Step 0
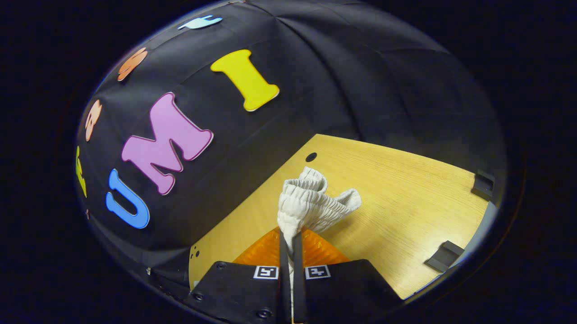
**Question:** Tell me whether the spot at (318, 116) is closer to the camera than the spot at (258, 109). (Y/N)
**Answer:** N

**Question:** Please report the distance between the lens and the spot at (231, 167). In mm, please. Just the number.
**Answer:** 580

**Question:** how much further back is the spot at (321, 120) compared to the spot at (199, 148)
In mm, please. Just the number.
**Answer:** 157

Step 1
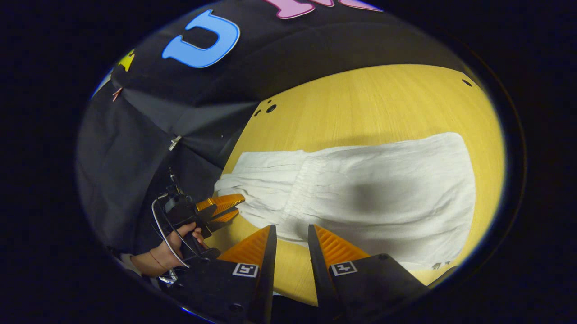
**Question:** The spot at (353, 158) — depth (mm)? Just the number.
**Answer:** 208

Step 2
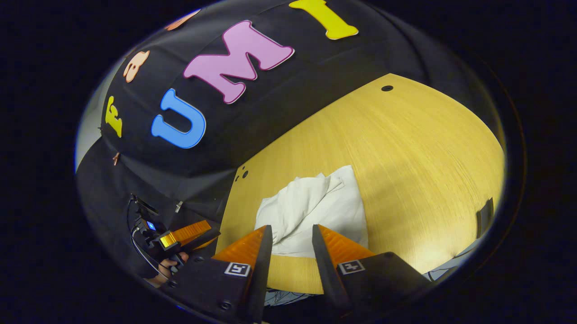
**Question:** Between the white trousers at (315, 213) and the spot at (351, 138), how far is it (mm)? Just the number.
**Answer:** 278

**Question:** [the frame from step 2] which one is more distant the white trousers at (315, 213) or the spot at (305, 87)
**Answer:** spot at (305, 87)

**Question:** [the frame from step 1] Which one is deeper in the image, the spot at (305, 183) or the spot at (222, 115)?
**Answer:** spot at (222, 115)

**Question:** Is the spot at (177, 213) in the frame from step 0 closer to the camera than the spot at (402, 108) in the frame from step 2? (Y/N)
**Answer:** N

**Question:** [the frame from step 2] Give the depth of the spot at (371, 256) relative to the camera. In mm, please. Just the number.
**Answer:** 65

